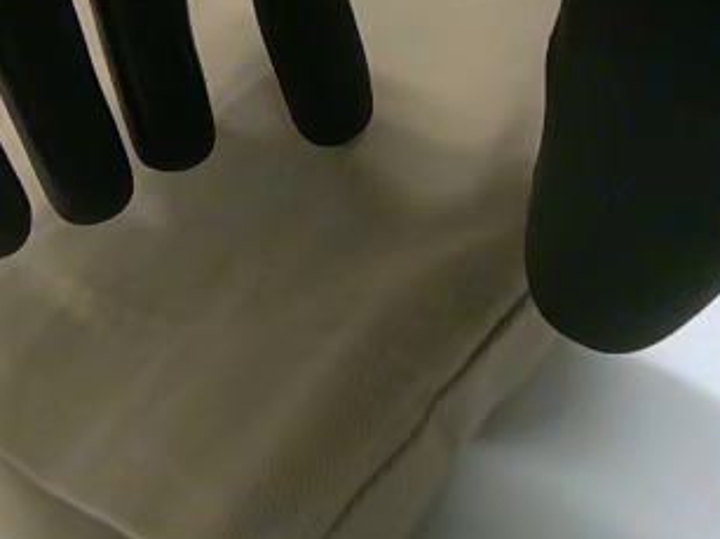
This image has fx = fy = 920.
Is the surface at (578, 530) more distant from the camera than 10 cm?
yes
please estimate depth for the surface at (603, 486)
In centimetres, please.
29.2 cm
What's the camera's distance to the surface at (681, 509) (centimetres)?
28.6 cm
How far does the surface at (585, 505) lie from the point of view of this shot (centimetres)?
28.9 cm
Using depth, how far is the surface at (681, 509) from the surface at (578, 530) (centimetres)?
3.2 cm
